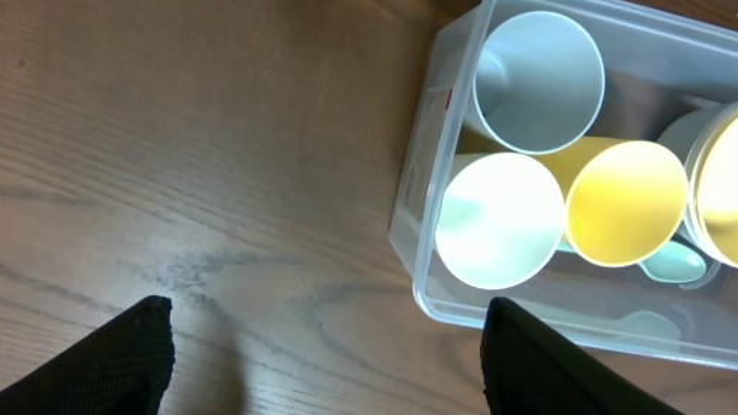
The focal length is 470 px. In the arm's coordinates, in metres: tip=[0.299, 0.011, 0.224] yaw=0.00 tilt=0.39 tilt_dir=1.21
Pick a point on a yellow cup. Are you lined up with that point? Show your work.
Yellow cup: at (620, 176)
Spot straight below the gripper: (272, 172)
Error right in the picture ≈ 0.202 m
Error up in the picture ≈ 0.007 m
Picture right, in the arm's axes = (cos(yaw), sin(yaw)) = (cos(0.00), sin(0.00)) = (1.000, 0.000)
Picture up, in the arm's axes = (-sin(yaw), cos(yaw)) = (0.000, 1.000)
Move = error right × picture right + error up × picture up = 0.202 × (1.000, 0.000) + 0.007 × (0.000, 1.000) = (0.202, 0.007) m
New position = tip + move = (0.299, 0.011) + (0.202, 0.007) = (0.501, 0.018) m
Length of the move = √(0.202² + 0.007²) = 0.202 m
Lined up (within 0.02 m)? 0.202 ≥ 0.02, so no
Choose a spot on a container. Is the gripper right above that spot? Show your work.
Container: at (683, 64)
Spot straight below the gripper: (272, 172)
Error right in the picture ≈ 0.262 m
Error up in the picture ≈ 0.078 m
Picture right, in the arm's axes = (cos(yaw), sin(yaw)) = (cos(0.00), sin(0.00)) = (1.000, 0.000)
Picture up, in the arm's axes = (-sin(yaw), cos(yaw)) = (0.000, 1.000)
Move = error right × picture right + error up × picture up = 0.262 × (1.000, 0.000) + 0.078 × (0.000, 1.000) = (0.262, 0.078) m
New position = tip + move = (0.299, 0.011) + (0.262, 0.078) = (0.561, 0.089) m
Length of the move = √(0.262² + 0.078²) = 0.273 m
Lined up (within 0.02 m)? 0.273 ≥ 0.02, so no
